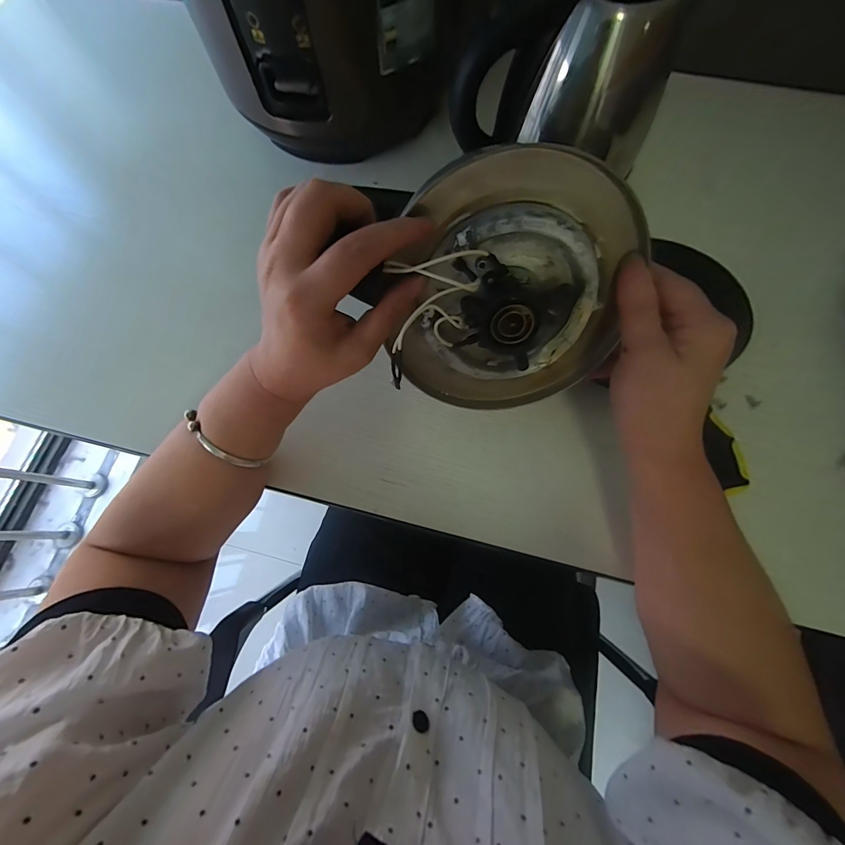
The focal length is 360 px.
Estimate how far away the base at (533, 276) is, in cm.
21.3
